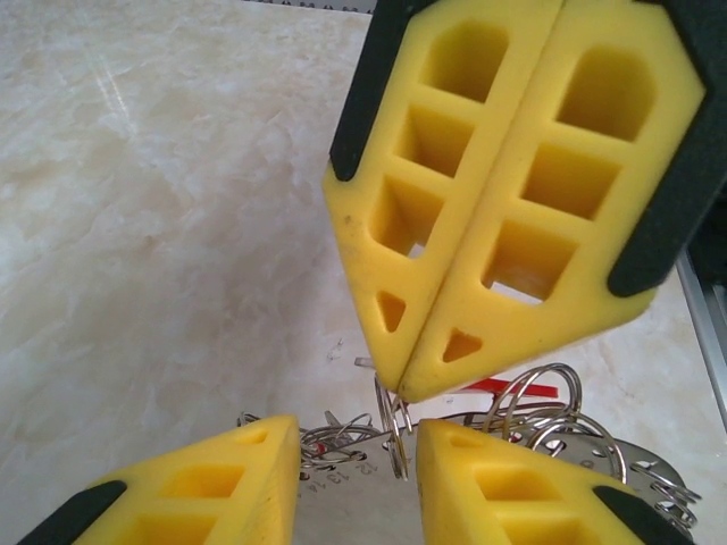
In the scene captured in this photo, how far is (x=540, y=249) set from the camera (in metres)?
0.064

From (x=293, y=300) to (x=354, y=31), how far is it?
1.191 ft

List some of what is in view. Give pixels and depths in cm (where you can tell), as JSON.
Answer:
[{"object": "tabletop", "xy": [148, 227], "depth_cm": 31.5}, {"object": "keyring", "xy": [534, 414]}]

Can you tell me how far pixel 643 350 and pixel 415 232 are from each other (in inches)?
9.77

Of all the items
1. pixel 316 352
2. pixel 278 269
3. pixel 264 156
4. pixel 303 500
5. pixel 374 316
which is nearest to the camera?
pixel 374 316

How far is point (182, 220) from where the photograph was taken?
1.050 feet

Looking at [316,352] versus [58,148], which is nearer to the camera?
[316,352]

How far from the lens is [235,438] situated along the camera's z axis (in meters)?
0.080

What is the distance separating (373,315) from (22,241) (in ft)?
1.089

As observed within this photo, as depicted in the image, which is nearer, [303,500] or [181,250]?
[303,500]

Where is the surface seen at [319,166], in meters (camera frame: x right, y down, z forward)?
(-0.029, -0.088, 0.359)

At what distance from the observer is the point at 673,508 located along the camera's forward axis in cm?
20.6

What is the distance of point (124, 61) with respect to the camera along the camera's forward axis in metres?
0.450

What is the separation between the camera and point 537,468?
7.0 cm

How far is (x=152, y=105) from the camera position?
40.5 cm

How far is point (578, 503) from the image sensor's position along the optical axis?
0.198 ft

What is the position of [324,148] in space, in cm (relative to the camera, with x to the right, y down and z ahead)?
(-2.6, -10.7, 37.2)

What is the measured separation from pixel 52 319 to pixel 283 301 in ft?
0.459
